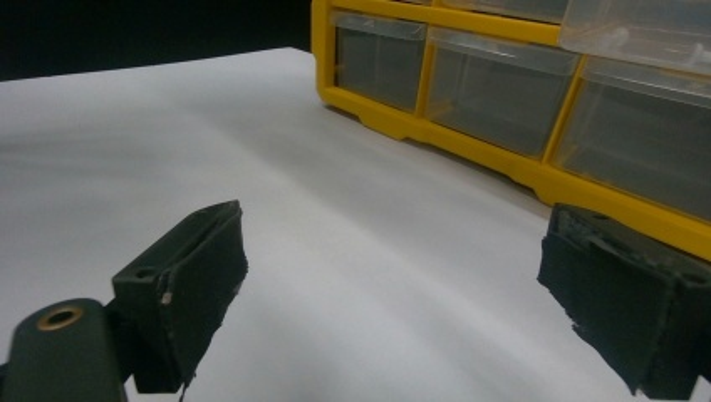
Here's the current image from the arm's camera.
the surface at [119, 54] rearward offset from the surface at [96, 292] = 32.9 cm
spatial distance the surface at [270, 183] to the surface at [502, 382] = 20.4 cm
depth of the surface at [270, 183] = 28.5 cm
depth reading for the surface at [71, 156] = 30.7 cm
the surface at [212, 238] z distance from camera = 8.0 cm
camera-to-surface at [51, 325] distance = 6.1 cm
